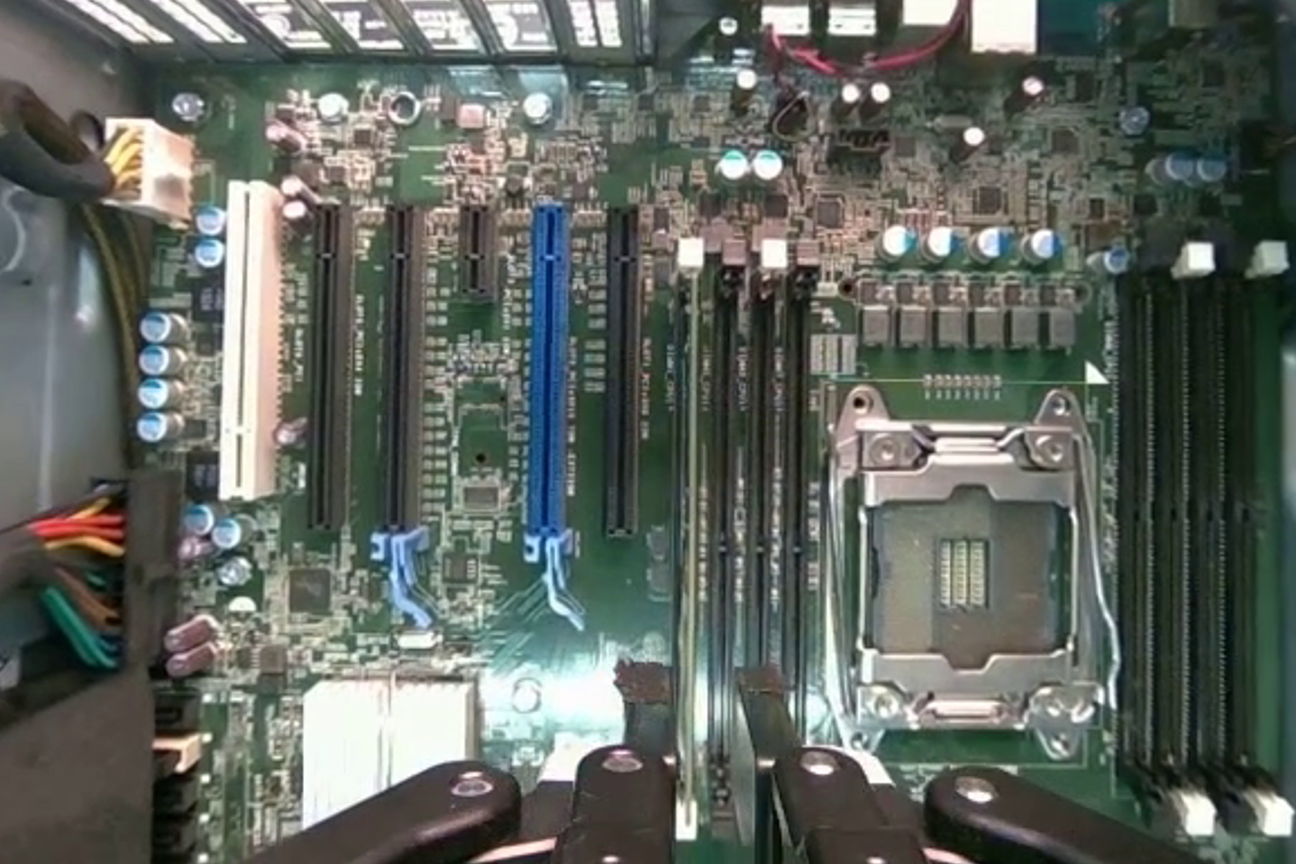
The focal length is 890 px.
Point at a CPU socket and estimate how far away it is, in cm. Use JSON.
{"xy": [980, 622], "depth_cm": 24.5}
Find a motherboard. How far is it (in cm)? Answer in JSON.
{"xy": [560, 382], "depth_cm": 24.3}
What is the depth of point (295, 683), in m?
0.247
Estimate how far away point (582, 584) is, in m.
0.248
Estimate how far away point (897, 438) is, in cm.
24.4
